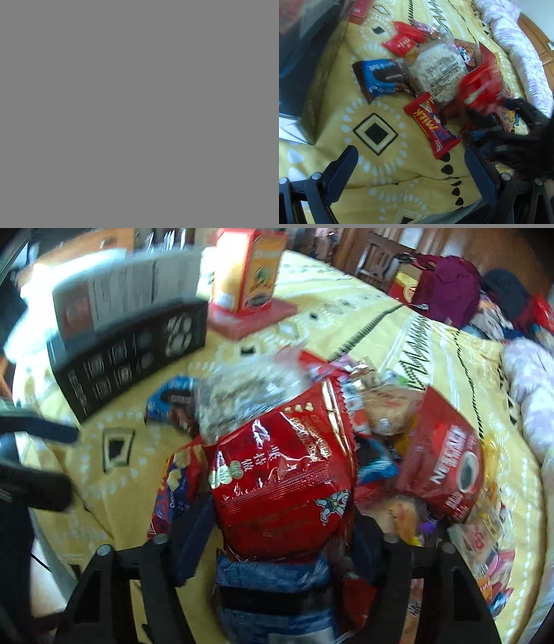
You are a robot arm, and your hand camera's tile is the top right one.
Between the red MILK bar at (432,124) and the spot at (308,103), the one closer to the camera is the spot at (308,103).
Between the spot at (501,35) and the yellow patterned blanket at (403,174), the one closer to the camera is the yellow patterned blanket at (403,174).
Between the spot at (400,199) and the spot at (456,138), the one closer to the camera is the spot at (400,199).
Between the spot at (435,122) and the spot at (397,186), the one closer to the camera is the spot at (397,186).
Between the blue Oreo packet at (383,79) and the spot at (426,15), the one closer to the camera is the blue Oreo packet at (383,79).
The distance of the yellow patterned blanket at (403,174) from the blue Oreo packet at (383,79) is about 4.4 inches.
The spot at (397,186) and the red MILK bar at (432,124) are 3.4 inches apart.
